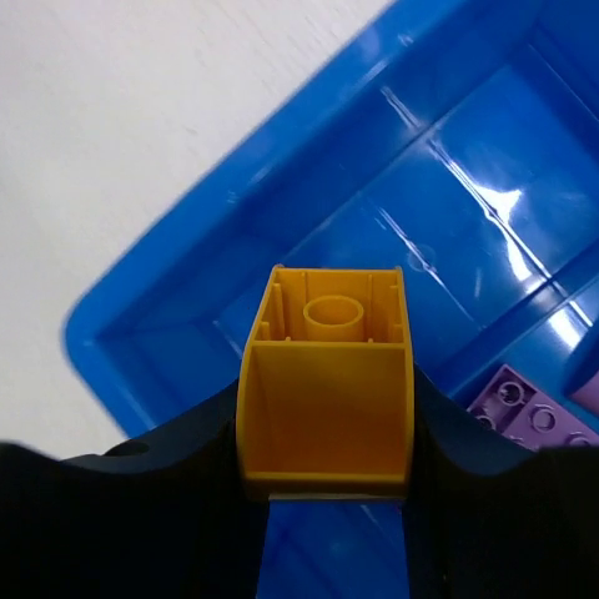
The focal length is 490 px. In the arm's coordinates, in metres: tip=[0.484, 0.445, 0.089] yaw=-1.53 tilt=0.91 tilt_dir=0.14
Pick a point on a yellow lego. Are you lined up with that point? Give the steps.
Yellow lego: at (325, 413)
Spot straight below the gripper: (339, 361)
Error right in the image ~ 0.006 m, after correcting for the viewing angle (in raw pixels, the point is left of the landing spot)
Error up in the image ~ -0.005 m
Image right, in the arm's axes = (cos(yaw), sin(yaw)) = (cos(-1.53), sin(-1.53)) = (0.041, -0.999)
Image up, in the arm's axes = (-sin(yaw), cos(yaw)) = (0.999, 0.041)
Move = error right * image right + error up * image up = 0.006 * (0.041, -0.999) + (-0.005) * (0.999, 0.041) = (-0.005, -0.006) m
Target = tip + move = (0.484, 0.445) + (-0.005, -0.006) = (0.479, 0.439) m
Length of the move = sqrt((-0.005)**2 + (-0.006)**2) = 0.008 m
Lined up (within 0.02 m)? 0.008 < 0.02, so yes
